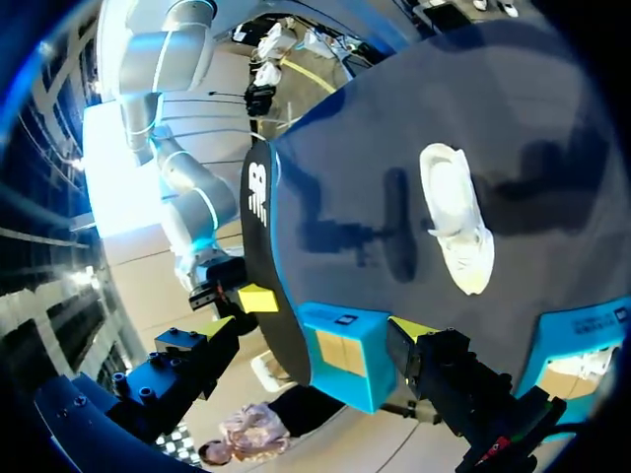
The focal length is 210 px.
### Looking at this photo, what's the depth of pixel column 298, row 246?
0.771 meters

### how much further back is pixel column 307, row 272 compared to pixel column 393, row 219
0.298 meters

### From this vantage point, how far off is pixel column 248, row 385?
1.957 meters

### What is the distance between the camera and pixel column 413, row 286?
0.455 meters

